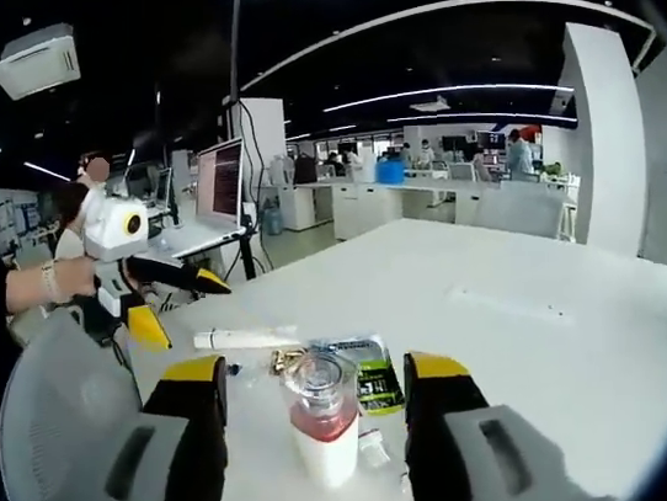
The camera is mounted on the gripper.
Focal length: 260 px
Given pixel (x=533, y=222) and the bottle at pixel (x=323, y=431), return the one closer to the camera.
bottle at pixel (x=323, y=431)
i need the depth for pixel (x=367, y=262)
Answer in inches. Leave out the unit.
28.3
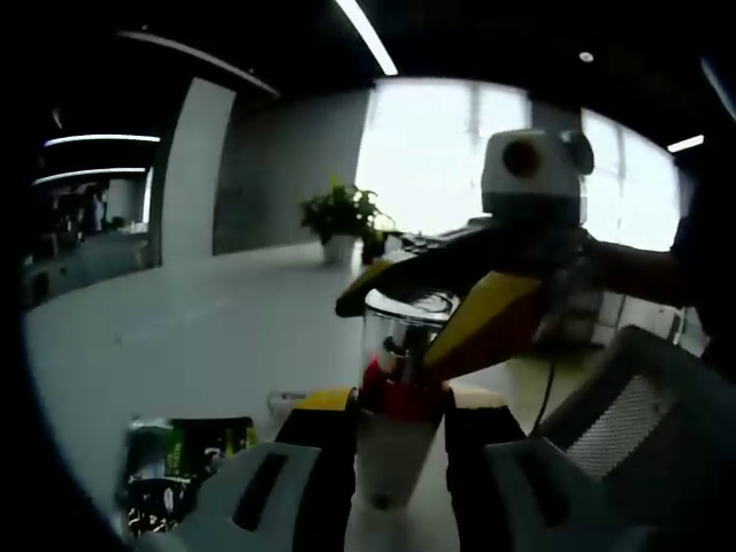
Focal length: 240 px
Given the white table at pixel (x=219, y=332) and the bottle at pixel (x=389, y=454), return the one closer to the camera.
bottle
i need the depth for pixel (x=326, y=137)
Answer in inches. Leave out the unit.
87.1
